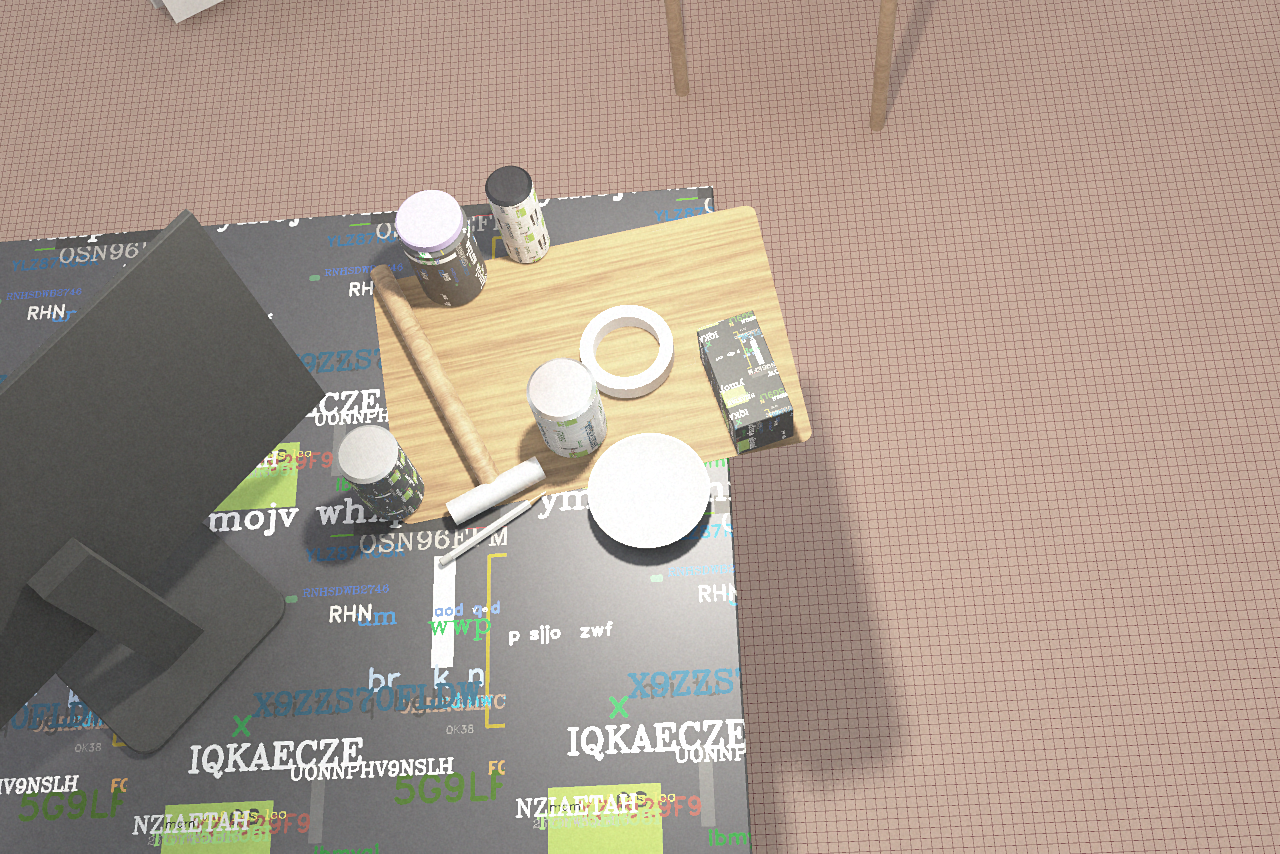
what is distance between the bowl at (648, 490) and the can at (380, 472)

Looks like 29 cm.

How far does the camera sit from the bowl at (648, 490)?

It's roughly 152 cm from the lens.

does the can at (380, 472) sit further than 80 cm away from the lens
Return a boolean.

True

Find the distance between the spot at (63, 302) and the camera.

Close to 169 cm.

